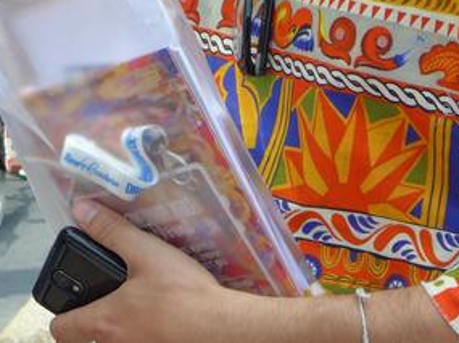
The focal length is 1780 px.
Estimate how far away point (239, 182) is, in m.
1.505
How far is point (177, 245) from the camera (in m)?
1.540
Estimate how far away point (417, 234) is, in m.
1.613
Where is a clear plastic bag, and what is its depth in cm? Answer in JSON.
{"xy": [128, 115], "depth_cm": 147.3}
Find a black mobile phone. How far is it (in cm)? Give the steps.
Location: (78, 272)
Endpoints: (34, 297), (115, 253)
Size in the image = sqrt((115 - 34)^2 + (297 - 253)^2) = 92 px
Real size ≈ 7.9 cm
Distance from the camera = focal length * real size / size in the image = 1780 * 7.9 / 92 = 152.8 cm
